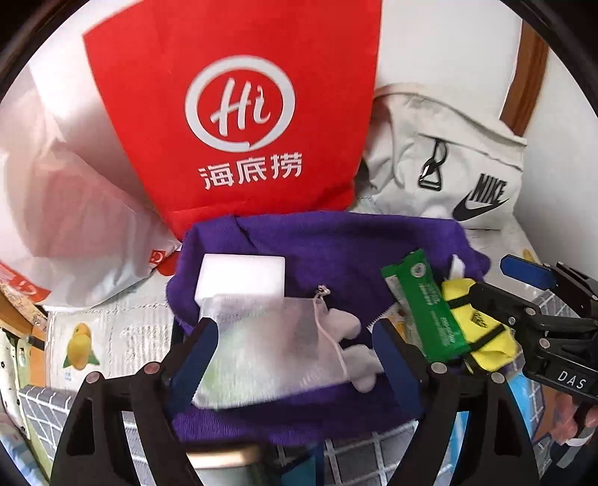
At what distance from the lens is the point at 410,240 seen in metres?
0.26

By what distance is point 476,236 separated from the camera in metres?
0.28

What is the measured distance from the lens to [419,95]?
0.576ft

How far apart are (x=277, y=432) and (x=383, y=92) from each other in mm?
346

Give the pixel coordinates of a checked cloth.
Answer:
(355, 464)

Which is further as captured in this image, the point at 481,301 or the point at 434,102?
the point at 434,102

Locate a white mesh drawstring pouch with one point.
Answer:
(262,344)

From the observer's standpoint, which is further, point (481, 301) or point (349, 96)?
point (349, 96)

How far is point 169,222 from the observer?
0.781 ft

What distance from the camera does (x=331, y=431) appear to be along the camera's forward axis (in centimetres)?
13.4

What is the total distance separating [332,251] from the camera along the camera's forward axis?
254mm

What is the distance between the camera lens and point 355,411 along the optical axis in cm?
16.0

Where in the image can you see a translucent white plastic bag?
(75,194)

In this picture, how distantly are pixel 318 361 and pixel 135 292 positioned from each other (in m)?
0.23

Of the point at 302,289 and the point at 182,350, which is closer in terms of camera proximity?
the point at 182,350

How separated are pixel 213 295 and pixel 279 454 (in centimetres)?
15.7

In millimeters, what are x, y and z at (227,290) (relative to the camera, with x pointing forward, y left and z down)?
(194, 59, 27)

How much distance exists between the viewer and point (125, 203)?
0.19 m

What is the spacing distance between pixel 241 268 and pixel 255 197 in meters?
0.07

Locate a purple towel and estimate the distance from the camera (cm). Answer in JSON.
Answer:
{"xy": [336, 239], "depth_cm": 25.5}

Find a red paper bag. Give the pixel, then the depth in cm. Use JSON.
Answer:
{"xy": [239, 112], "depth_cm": 14.7}

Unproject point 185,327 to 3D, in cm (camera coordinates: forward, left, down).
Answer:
(17.8, 9.6, 5.9)

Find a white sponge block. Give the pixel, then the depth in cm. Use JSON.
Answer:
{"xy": [241, 277], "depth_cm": 20.0}
